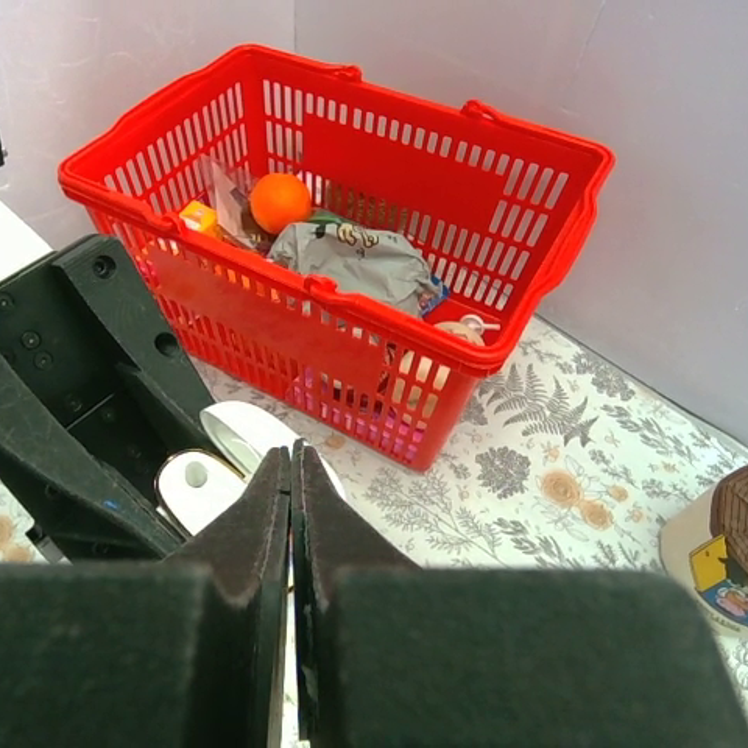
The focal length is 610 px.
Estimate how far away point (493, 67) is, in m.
0.673
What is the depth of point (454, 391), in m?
0.489
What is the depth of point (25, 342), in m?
0.200
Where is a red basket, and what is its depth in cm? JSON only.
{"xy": [508, 172], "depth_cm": 64.4}
